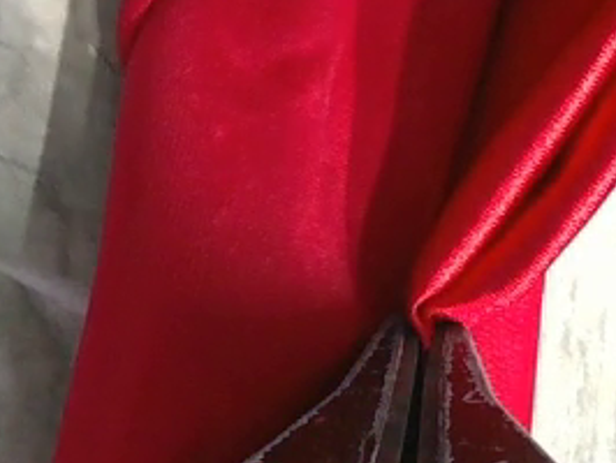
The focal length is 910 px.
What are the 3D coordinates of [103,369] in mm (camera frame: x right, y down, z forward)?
(-23, 16, 111)

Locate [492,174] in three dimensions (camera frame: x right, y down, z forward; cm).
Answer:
(2.7, -0.8, 13.0)

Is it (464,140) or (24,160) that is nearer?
(24,160)

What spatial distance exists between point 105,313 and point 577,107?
0.225 feet

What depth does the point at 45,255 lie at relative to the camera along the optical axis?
0.363 feet

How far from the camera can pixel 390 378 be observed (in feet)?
0.37

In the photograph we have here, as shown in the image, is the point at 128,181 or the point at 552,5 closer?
the point at 128,181

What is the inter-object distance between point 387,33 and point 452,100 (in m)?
0.02

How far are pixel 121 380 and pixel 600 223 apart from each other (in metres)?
0.13

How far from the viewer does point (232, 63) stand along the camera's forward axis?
0.11 m

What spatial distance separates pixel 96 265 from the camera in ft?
0.37

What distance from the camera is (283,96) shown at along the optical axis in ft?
0.39

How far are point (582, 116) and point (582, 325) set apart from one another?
0.09m

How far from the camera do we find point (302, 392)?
0.13 m

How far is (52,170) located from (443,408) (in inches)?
2.05

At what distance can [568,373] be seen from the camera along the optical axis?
20.6 cm

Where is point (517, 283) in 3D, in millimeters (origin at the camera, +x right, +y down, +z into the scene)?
(32, 8, 135)

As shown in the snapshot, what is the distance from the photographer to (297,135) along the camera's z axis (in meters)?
0.12

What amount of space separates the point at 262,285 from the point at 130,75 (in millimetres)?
30

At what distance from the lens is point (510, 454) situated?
88mm

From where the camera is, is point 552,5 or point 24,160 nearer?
point 24,160
